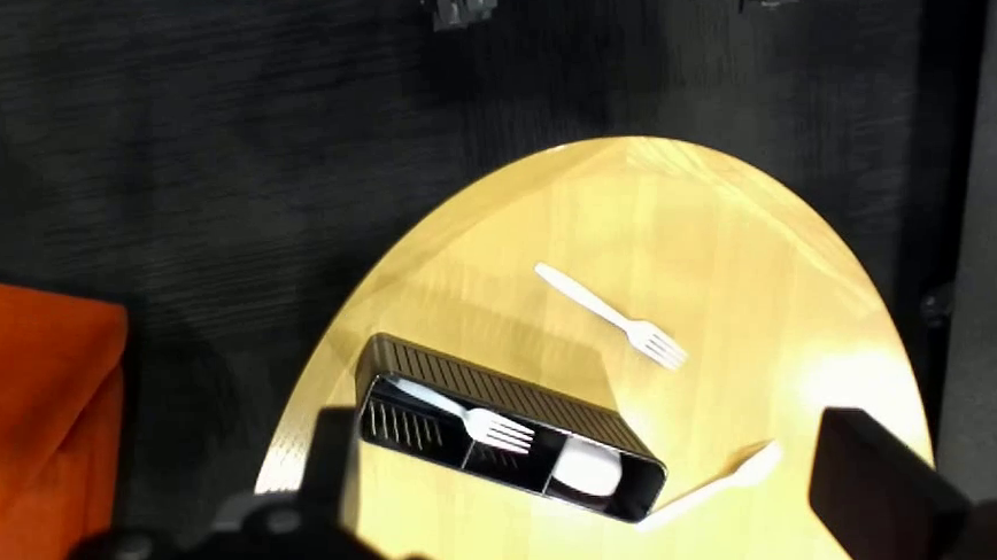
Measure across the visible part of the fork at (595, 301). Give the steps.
Real size ≈ 16.6 cm
Endpoints: (539, 262), (683, 363)
Size in pixels = √((683 − 539)² + (363 − 262)²) = 176 px
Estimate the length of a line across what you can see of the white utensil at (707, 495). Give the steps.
Real size ≈ 14.6 cm
Endpoints: (650, 530), (781, 451)
Size in pixels = √((781 − 650)² + (530 − 451)²) = 153 px
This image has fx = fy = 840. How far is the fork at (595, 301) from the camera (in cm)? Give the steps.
Depth = focal length × real size / size in pixels = 840 × 16.6 / 176 = 79.2 cm
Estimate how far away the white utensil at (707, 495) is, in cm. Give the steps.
Depth = focal length × real size / size in pixels = 840 × 14.6 / 153 = 80.2 cm
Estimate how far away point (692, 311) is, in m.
0.761
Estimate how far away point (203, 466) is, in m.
1.377
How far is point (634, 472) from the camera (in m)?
0.724
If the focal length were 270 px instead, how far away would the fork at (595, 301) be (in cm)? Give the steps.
Depth = focal length × real size / size in pixels = 270 × 16.6 / 176 = 25.5 cm
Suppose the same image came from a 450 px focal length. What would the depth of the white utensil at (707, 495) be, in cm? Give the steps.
Depth = focal length × real size / size in pixels = 450 × 14.6 / 153 = 42.9 cm
